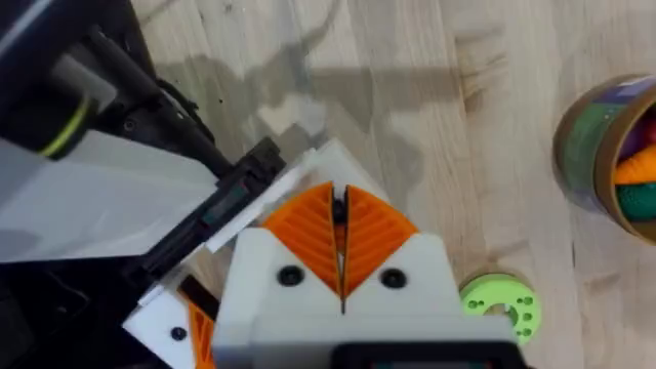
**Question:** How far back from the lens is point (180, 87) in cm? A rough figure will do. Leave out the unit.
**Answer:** 37

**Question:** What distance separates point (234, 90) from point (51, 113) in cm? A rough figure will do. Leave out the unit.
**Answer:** 28

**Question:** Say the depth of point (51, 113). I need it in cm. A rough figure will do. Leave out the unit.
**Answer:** 10

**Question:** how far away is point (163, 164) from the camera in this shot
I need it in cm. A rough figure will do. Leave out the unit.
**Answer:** 17

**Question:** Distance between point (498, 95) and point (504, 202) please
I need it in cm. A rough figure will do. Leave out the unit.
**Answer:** 11

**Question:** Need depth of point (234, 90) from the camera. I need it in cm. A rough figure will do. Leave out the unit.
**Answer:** 37

